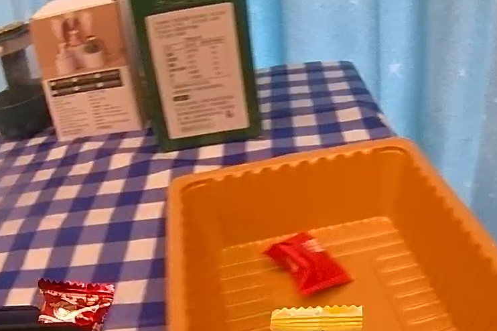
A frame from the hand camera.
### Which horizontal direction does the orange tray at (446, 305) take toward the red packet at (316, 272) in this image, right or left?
Left

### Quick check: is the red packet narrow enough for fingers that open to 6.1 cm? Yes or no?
Yes

